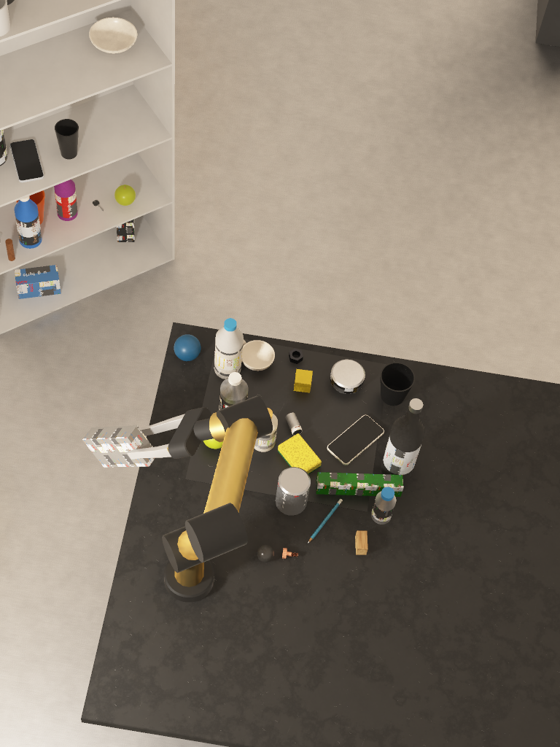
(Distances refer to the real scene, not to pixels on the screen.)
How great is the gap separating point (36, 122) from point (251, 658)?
1.811 metres

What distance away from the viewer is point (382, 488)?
10.020 ft

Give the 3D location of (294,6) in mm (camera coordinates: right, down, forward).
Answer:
(58, -1422, 5055)

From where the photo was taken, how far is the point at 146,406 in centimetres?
404.8

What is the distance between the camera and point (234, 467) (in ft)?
8.558

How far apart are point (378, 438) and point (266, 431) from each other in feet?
1.587

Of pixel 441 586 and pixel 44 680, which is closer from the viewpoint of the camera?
pixel 441 586

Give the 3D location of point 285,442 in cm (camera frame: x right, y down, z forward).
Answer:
(1.3, 16.5, 311.9)

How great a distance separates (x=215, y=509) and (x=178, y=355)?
0.797 metres

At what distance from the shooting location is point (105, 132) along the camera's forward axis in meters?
3.847

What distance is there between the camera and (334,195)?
4.559 m

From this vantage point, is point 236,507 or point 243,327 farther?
point 243,327

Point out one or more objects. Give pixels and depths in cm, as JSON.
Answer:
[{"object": "box", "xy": [357, 484], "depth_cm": 304.9}, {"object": "bowl", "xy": [257, 355], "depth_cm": 327.3}]

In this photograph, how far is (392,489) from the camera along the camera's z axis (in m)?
2.969

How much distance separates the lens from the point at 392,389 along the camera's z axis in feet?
10.655

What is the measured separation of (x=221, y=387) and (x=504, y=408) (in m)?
0.719

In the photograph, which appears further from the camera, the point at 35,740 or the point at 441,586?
the point at 35,740

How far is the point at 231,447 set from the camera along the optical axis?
2.659m
